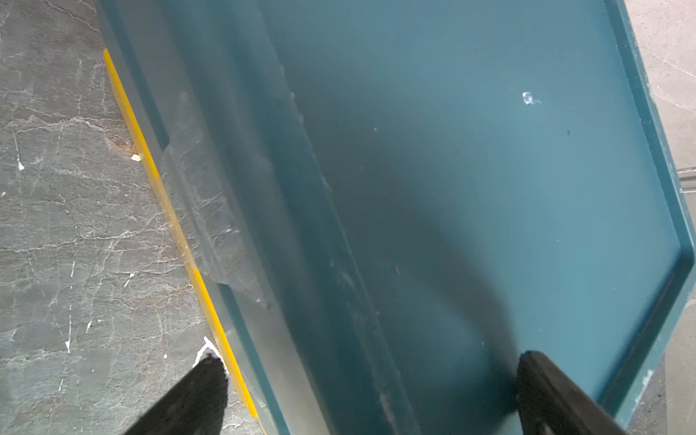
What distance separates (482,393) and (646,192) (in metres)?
0.123

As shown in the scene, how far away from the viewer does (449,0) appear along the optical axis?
9.6cm

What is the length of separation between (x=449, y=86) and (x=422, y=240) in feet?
0.132

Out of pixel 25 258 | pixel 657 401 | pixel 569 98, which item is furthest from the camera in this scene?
pixel 657 401

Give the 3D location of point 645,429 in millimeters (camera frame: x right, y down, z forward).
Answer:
(467, 307, 563)

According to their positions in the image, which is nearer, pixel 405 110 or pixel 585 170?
pixel 405 110

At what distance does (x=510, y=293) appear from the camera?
0.333 feet

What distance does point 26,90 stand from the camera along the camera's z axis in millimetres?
225

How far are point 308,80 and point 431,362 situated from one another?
6.6 centimetres

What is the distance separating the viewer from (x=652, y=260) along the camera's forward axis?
5.77 inches

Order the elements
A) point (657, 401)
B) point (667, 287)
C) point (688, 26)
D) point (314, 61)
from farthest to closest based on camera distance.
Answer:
point (657, 401) > point (688, 26) > point (667, 287) > point (314, 61)

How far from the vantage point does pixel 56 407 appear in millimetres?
230

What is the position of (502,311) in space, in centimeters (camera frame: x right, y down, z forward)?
(4.3, 2.4, 9.9)

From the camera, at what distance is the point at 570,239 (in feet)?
0.389

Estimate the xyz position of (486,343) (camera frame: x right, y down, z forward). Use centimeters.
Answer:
(3.7, 3.1, 9.6)

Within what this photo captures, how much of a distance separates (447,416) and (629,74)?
0.159 meters

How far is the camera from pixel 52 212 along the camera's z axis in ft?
0.755

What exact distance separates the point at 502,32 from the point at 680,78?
1.819 ft

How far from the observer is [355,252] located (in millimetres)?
77

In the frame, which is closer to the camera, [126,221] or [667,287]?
[667,287]

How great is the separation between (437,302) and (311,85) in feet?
0.184

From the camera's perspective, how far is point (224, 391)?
10.7 cm

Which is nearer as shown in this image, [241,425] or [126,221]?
[126,221]
